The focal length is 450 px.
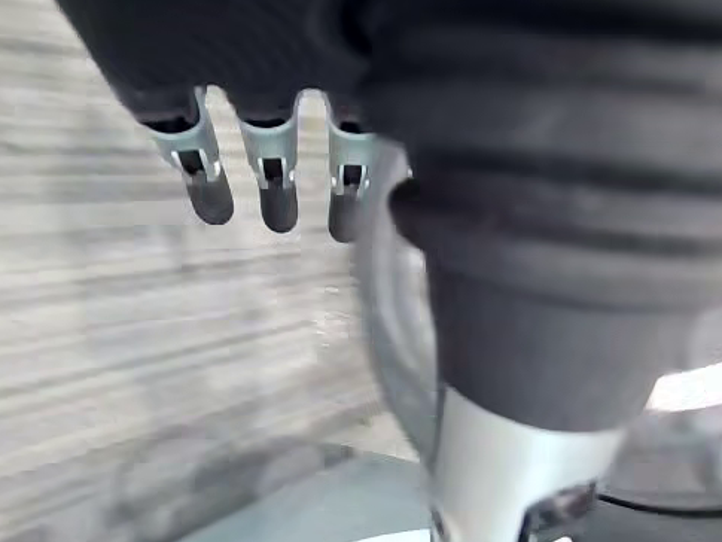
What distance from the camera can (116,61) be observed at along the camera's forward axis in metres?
0.07

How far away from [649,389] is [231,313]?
1.789 feet

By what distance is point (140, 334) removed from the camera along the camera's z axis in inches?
19.90

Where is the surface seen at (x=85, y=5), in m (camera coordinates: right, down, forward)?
(-0.037, -0.036, 0.062)

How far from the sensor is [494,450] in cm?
8.2

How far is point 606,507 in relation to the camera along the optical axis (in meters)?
0.24

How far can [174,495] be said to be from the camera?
1.619ft

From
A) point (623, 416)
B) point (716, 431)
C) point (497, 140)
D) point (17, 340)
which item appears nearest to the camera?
point (497, 140)

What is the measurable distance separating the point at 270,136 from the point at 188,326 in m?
0.45

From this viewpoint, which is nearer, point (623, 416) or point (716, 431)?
point (623, 416)

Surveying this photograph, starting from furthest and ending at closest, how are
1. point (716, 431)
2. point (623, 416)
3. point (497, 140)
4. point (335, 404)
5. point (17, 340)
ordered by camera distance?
point (335, 404) → point (17, 340) → point (716, 431) → point (623, 416) → point (497, 140)

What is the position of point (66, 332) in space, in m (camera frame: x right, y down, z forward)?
(-0.320, 0.066, 0.462)

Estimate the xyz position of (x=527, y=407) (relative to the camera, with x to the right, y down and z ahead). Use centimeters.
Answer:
(2.8, 2.3, 7.6)

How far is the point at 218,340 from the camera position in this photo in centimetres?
55.7

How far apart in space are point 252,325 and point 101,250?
199 millimetres

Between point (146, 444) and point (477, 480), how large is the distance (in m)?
0.51

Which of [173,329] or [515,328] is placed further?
[173,329]

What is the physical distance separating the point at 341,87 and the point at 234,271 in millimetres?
543

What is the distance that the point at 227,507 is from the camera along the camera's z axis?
52.6cm

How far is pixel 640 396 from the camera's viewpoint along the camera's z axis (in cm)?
7.6

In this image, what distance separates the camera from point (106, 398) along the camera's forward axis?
0.47 metres

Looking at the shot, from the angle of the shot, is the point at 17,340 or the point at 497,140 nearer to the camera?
the point at 497,140

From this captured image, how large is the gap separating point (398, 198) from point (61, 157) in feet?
1.79
